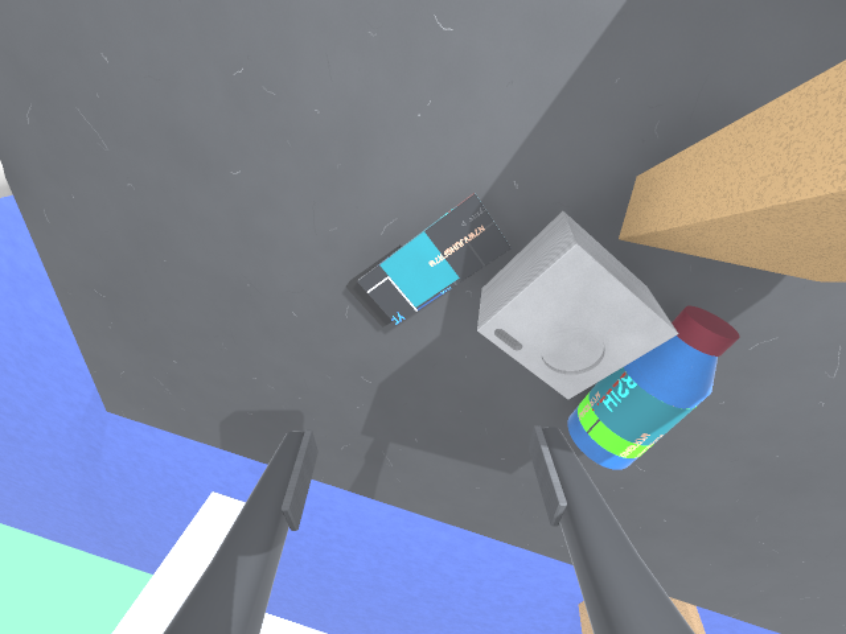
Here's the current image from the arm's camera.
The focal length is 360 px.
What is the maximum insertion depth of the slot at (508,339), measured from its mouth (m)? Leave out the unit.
0.01

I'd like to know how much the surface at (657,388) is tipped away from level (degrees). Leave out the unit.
29

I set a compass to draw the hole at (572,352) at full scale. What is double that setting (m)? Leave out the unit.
0.03

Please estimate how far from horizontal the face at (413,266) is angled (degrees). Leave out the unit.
10

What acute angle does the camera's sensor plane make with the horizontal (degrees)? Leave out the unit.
35

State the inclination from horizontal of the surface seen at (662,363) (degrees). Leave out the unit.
53

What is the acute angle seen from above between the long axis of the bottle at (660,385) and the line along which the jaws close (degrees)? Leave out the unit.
73

